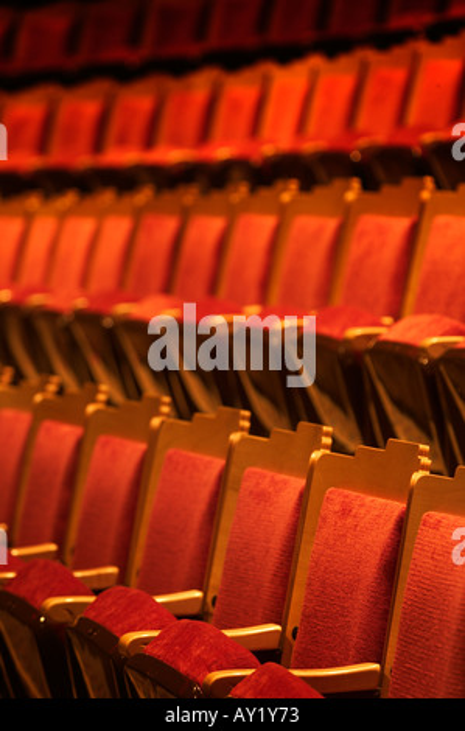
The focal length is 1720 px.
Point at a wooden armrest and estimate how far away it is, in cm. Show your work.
Location: (310, 677)
Endpoints: (202, 683), (380, 677)
Size in the image = sqrt((380 - 202)^2 + (683 - 677)^2) = 178 px
Physical size: about 41.2 cm
Distance from the camera = focal length * physical size / size in the image = 1720 * 41.2 / 178 = 398.1 cm
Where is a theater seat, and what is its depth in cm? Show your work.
Location: (159, 548)
Endpoints: (87, 694), (227, 411)
Size in the image = sqrt((227 - 87)^2 + (694 - 411)^2) = 316 px
Physical size: about 91.1 cm
Distance from the camera = focal length * physical size / size in the image = 1720 * 91.1 / 316 = 495.9 cm
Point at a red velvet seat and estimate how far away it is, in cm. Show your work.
Location: (240, 565)
Endpoints: (174, 692), (308, 425)
Size in the image = sqrt((308 - 174)^2 + (692 - 425)^2) = 299 px
Physical size: about 79.9 cm
Distance from the camera = focal length * physical size / size in the image = 1720 * 79.9 / 299 = 459.6 cm
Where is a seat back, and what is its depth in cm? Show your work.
Location: (350, 556)
Endpoints: (319, 666), (388, 442)
Size in the image = sqrt((388 - 319)^2 + (666 - 442)^2) = 234 px
Physical size: about 57.9 cm
Distance from the camera = focal length * physical size / size in the image = 1720 * 57.9 / 234 = 425.6 cm
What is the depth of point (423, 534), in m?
3.953
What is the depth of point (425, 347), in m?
4.624
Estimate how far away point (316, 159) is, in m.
6.645
